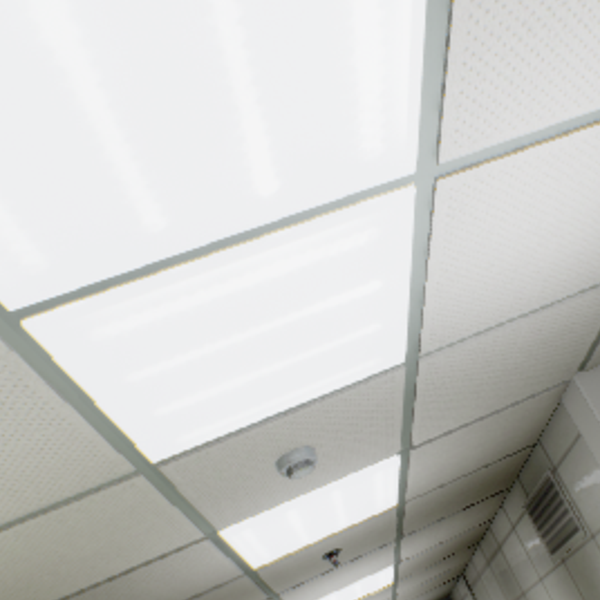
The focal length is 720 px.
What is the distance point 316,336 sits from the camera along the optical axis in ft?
7.28

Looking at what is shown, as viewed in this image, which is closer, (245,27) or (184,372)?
(245,27)

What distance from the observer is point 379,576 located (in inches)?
244

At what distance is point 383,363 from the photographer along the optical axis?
8.38 ft

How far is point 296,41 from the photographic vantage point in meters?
1.36

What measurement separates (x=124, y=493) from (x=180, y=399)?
61 centimetres

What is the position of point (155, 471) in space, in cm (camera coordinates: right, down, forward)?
(-50, 62, 260)

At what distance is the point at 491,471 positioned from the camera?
4.56 m

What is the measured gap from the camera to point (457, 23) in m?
1.45

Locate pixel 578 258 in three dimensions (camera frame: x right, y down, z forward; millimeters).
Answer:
(985, -146, 2454)

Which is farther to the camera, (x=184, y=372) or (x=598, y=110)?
(x=184, y=372)

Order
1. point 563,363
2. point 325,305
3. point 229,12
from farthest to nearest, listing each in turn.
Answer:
1. point 563,363
2. point 325,305
3. point 229,12

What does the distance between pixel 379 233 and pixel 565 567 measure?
154 inches

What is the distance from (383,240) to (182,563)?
2319 millimetres

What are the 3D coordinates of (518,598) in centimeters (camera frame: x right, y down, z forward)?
(211, 291, 638)

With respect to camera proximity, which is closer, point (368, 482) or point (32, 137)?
point (32, 137)

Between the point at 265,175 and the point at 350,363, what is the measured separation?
39.5 inches

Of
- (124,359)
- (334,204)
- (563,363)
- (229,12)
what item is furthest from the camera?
(563,363)

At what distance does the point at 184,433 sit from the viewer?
241 centimetres

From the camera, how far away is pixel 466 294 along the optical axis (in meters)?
2.36

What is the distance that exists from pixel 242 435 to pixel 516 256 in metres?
1.14

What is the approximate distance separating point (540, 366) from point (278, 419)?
4.44 feet

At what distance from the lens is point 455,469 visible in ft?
13.6
